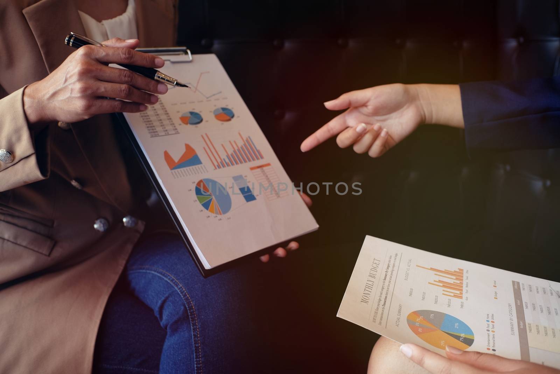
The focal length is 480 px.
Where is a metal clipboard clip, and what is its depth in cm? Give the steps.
Position in the image: (168, 51)
Edge pixels: (136, 48), (192, 55)
Apparent span = √((192 − 136)² + (55 − 48)²) = 56 px
True span ≈ 7.6 cm
Distance from the camera = focal length × true span / apparent span = 480 × 7.6 / 56 = 65.1 cm
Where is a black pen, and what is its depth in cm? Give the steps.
Position in the image: (138, 69)
Edge pixels: (67, 36), (187, 86)
Apparent span = √((187 − 67)² + (86 − 36)²) = 130 px
True span ≈ 14.8 cm
Distance from the camera = focal length × true span / apparent span = 480 × 14.8 / 130 = 54.6 cm
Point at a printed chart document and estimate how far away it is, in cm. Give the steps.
Position in the image: (217, 165)
Edge pixels: (162, 56), (263, 247)
Apparent span = √((263 − 162)² + (247 − 56)²) = 216 px
True span ≈ 27.9 cm
Distance from the camera = focal length × true span / apparent span = 480 × 27.9 / 216 = 62.0 cm
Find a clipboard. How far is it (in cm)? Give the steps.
Position in the image: (166, 195)
Edge pixels: (139, 48), (221, 271)
Apparent span = √((221 − 139)² + (271 − 48)²) = 238 px
True span ≈ 28.4 cm
Distance from the camera = focal length × true span / apparent span = 480 × 28.4 / 238 = 57.3 cm
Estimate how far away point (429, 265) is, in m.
0.53
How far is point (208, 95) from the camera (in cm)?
66.6
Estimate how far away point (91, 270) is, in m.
0.66
